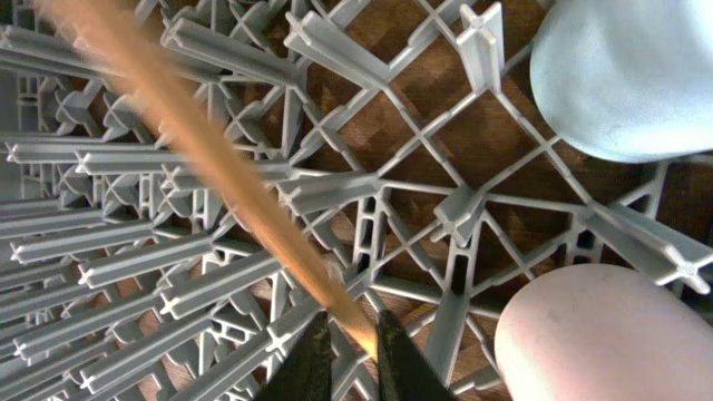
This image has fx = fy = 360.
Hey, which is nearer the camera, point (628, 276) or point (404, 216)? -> Point (628, 276).
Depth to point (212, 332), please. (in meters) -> 0.240 m.
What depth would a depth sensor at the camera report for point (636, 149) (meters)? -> 0.117 m.
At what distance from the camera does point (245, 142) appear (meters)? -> 0.219 m.
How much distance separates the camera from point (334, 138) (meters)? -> 0.190 m.
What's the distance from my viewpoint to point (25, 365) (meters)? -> 0.328 m.
